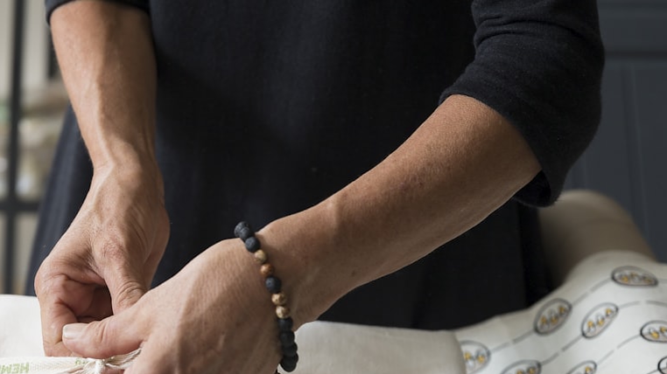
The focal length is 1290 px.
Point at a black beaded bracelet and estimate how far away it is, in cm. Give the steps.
Pixel: (277, 301)
Opposite edges: (247, 223), (294, 368)
Apparent span = √((294 - 247)² + (368 - 223)²) = 152 px
Actual span ≈ 6.8 cm
Distance from the camera = focal length · actual span / apparent span = 1290 · 6.8 / 152 = 57.7 cm
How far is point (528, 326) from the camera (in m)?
0.747
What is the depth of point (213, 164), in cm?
79.4
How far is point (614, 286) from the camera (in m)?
0.716
